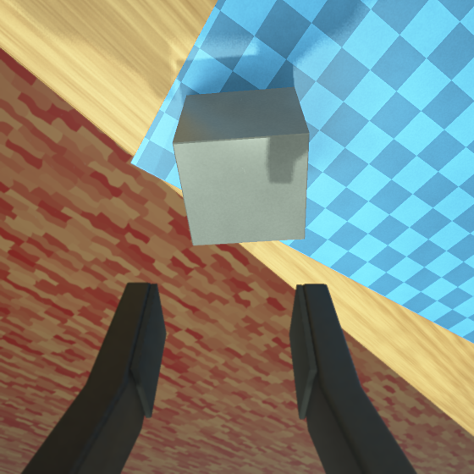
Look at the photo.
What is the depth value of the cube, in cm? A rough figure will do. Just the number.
14
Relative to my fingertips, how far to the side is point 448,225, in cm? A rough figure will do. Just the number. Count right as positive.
+12
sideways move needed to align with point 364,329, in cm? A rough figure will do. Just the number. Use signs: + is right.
+9
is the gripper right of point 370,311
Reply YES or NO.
NO
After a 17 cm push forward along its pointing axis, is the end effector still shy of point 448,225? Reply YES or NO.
NO
